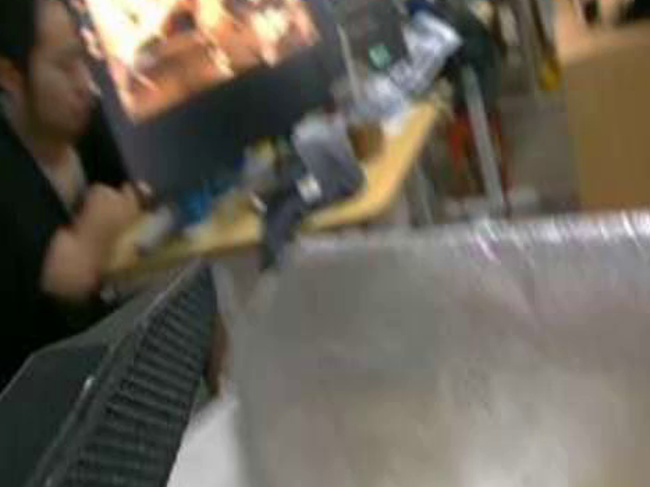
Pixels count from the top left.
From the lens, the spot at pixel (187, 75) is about 4.2 feet away.
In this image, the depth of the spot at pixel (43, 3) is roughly 4.6 feet.
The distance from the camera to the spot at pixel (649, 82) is 4.6 feet.
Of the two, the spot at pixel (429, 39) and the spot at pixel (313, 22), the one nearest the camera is the spot at pixel (313, 22).
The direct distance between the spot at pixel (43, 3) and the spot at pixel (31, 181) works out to 0.9 feet.
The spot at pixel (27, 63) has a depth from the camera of 4.7 feet.
